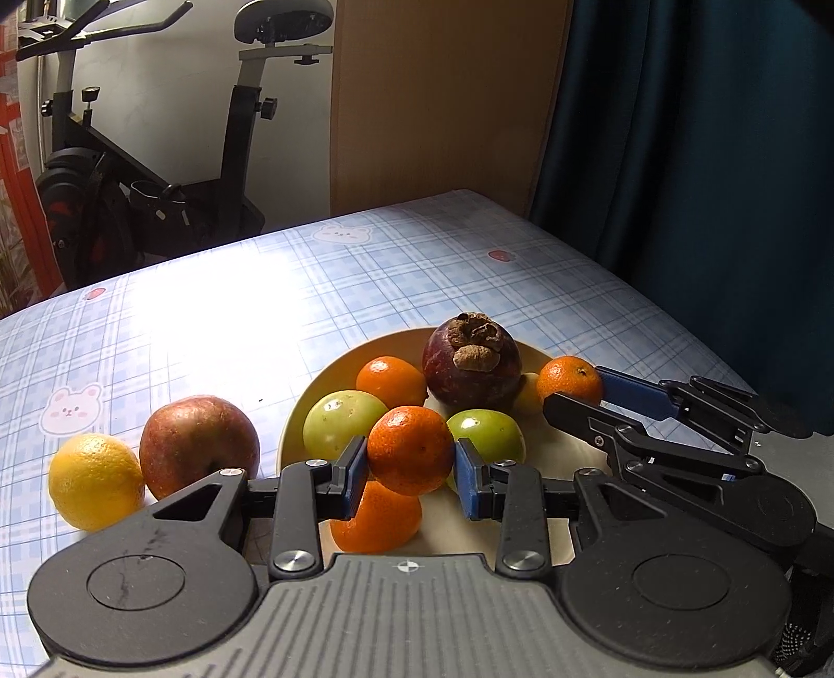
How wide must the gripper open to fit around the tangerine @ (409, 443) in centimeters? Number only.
3.2
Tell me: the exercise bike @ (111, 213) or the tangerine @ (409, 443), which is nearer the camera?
tangerine
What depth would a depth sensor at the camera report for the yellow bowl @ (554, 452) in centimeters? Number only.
23.3
